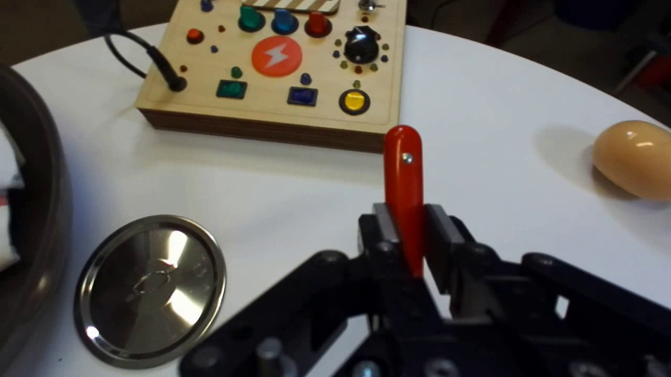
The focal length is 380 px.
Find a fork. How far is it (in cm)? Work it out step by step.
Location: (403, 172)
Endpoints: (385, 201), (423, 200)
Size in the image = sqrt((423 - 385)^2 + (201 - 200)^2) = 38 px
Real size ≈ 1.6 cm
Depth = focal length * real size / size in the image = 380 * 1.6 / 38 = 16.0 cm
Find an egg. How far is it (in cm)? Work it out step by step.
Location: (636, 159)
Endpoints: (631, 120), (631, 194)
Size in the image = 194 - 120 = 74 px
Real size ≈ 5.1 cm
Depth = focal length * real size / size in the image = 380 * 5.1 / 74 = 26.2 cm
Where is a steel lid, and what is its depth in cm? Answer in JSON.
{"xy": [152, 290], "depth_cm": 26.2}
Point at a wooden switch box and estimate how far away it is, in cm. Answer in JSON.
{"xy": [272, 117], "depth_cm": 28.8}
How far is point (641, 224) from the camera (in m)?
0.268
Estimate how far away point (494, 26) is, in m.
1.252
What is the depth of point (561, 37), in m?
1.290
